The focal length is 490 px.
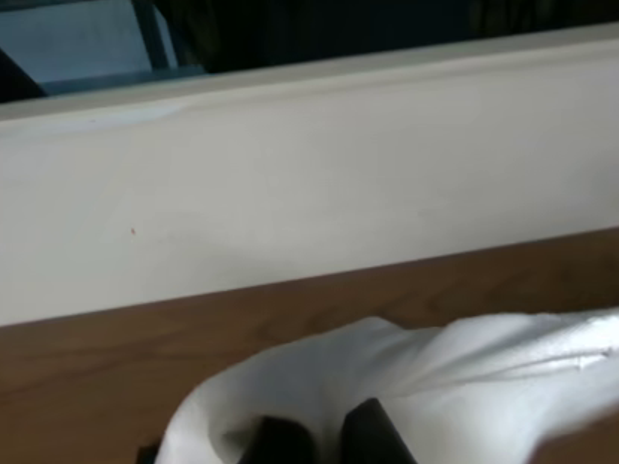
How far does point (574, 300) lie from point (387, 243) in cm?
32.4

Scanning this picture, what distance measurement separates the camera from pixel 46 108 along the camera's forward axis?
640 mm

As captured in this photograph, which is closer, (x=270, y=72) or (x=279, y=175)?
(x=270, y=72)

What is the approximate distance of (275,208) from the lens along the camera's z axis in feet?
2.528

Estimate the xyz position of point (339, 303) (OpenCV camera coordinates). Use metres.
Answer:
(0.052, 0.123, 0.833)

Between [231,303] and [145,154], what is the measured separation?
306 mm

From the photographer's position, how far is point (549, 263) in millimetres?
851

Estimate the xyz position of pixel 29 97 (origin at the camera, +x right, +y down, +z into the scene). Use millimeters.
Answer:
(-377, -181, 658)

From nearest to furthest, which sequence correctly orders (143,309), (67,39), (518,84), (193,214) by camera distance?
(67,39) < (518,84) < (193,214) < (143,309)

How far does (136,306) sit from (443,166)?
58.2 cm

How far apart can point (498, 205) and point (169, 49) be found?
57.7cm

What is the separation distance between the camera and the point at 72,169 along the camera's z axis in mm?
682

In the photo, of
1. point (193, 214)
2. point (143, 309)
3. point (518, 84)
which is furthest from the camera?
point (143, 309)

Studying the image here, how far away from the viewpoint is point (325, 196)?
0.767 metres

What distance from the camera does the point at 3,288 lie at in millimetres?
815

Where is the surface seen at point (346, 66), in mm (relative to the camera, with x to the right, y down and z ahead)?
(51, -228, 662)

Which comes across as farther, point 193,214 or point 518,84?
point 193,214

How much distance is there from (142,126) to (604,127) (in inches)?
27.46

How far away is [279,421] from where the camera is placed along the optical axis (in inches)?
2.81

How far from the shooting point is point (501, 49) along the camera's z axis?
0.658 m

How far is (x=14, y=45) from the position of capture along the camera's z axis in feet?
2.016

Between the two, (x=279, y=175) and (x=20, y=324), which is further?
(x=20, y=324)

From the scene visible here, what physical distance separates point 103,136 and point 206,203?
0.173m
